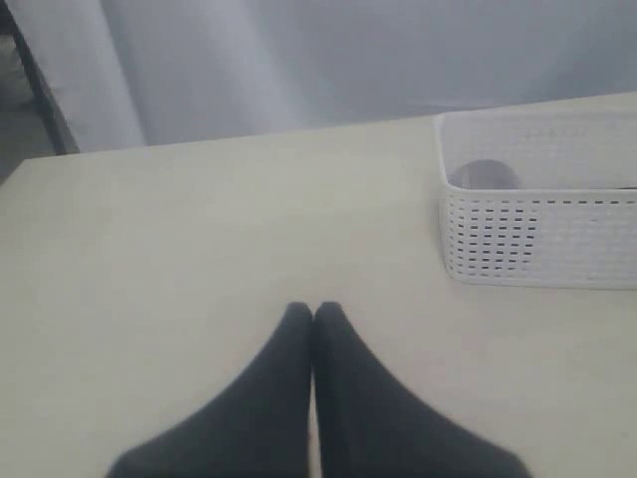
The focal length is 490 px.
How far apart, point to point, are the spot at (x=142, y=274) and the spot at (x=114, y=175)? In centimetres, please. roughly 21.6 cm
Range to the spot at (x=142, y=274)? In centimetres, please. The spot at (x=142, y=274) sits about 43.9 cm away.
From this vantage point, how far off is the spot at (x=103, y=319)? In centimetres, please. Roughly 39.6 cm.
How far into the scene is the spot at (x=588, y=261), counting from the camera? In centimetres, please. The depth is 36.4 cm.
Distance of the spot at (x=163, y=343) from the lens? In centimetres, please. Estimated at 36.9 cm.
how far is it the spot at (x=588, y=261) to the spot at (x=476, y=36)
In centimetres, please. It comes to 62.8 cm.
